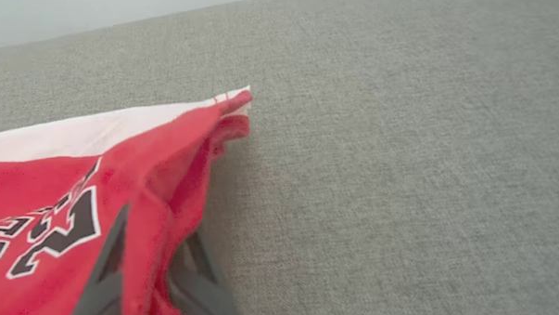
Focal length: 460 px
Estimate the distance that separates the point at <345, 199> and the point at <289, 113>.
[A] 9.9 centimetres [B] 6.0 centimetres [C] 16.3 centimetres
=> B
which is nearer, the point at <345, 199> or the point at <437, 37>
[A] the point at <437, 37> [B] the point at <345, 199>
=> B
In three-dimensional space, how far apart are the point at <199, 85> and the point at <278, 225>?
[A] 11.1 centimetres [B] 6.6 centimetres
=> A
